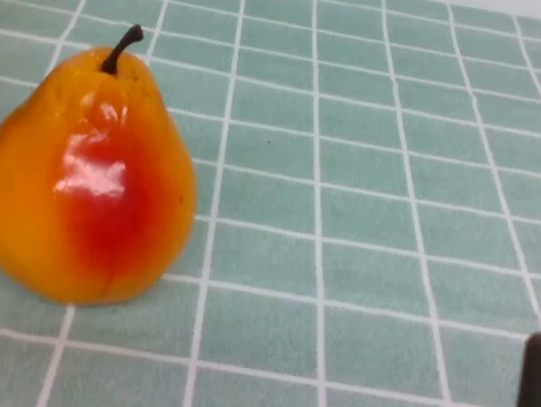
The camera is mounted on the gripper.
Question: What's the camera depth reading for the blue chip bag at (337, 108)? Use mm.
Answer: I can't spot any blue chip bag.

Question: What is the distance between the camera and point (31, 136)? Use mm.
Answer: 295 millimetres

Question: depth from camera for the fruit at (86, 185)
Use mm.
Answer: 291 millimetres

